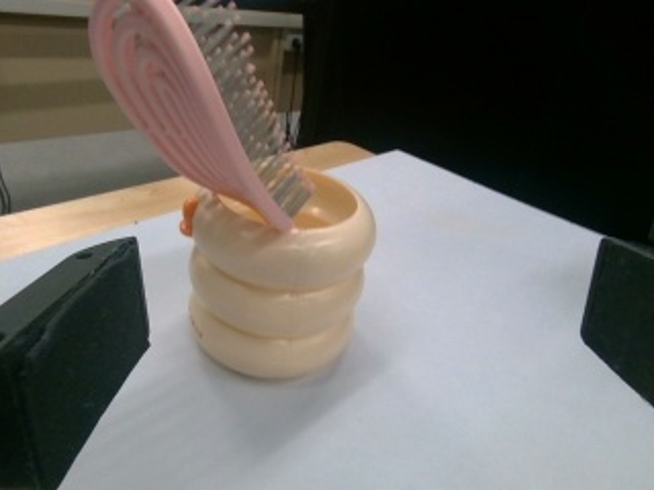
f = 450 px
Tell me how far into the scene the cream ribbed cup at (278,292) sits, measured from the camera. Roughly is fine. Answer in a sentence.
The distance between the lens and the cream ribbed cup at (278,292) is 225 millimetres.
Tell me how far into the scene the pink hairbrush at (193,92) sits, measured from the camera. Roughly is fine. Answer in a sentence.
The distance between the lens and the pink hairbrush at (193,92) is 139 millimetres.
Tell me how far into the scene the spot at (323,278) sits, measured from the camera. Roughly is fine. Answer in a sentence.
The distance between the lens and the spot at (323,278) is 220 millimetres.
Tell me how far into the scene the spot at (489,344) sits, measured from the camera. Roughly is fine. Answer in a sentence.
The distance between the lens and the spot at (489,344) is 319 millimetres.
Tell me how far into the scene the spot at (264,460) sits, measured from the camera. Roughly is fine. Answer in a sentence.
The distance between the lens and the spot at (264,460) is 219 millimetres.
